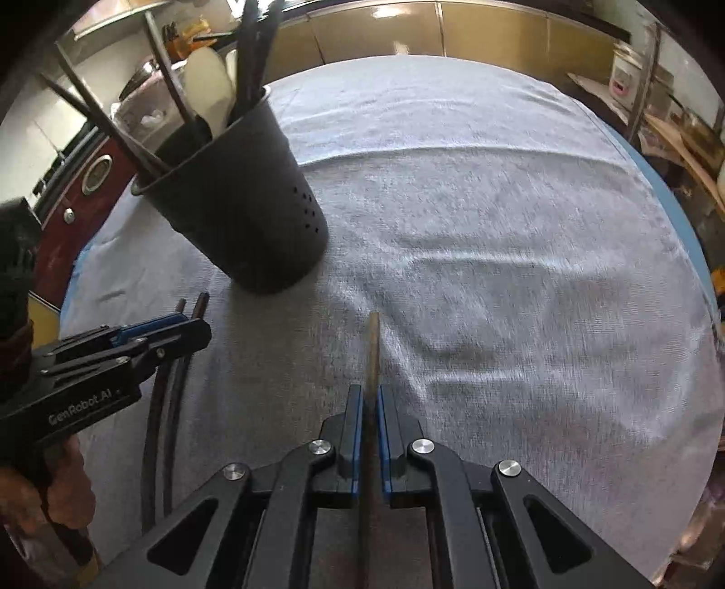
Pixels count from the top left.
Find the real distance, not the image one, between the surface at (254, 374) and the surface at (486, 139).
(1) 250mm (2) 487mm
1
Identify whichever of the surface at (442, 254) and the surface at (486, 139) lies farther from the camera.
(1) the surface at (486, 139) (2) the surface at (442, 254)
1
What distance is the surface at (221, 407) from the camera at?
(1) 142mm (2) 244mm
1
